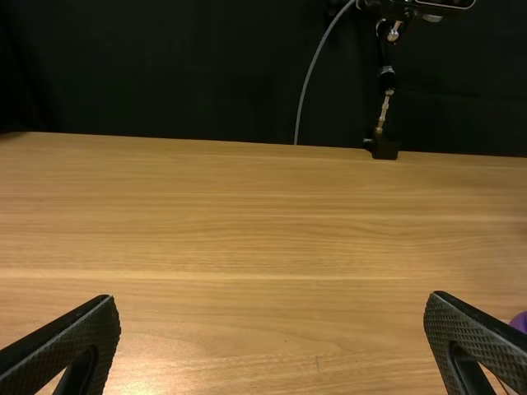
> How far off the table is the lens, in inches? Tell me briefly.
The camera is 8.8 in above the table.
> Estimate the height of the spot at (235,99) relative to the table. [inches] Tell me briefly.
Relative to the table, the height of the spot at (235,99) is 2.3 in.
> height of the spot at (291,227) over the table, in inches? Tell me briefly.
Measured up from the table, the spot at (291,227) is at 0.0 in.
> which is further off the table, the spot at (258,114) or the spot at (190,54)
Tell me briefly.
Of the spot at (258,114) and the spot at (190,54), the spot at (190,54) is higher.
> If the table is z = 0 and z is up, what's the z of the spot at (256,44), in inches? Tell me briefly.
Measured up from the table, the spot at (256,44) is at 6.5 in.
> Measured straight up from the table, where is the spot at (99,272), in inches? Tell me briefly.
Measured up from the table, the spot at (99,272) is at 0.0 in.
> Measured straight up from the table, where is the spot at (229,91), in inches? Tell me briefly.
Relative to the table, the height of the spot at (229,91) is 2.9 in.
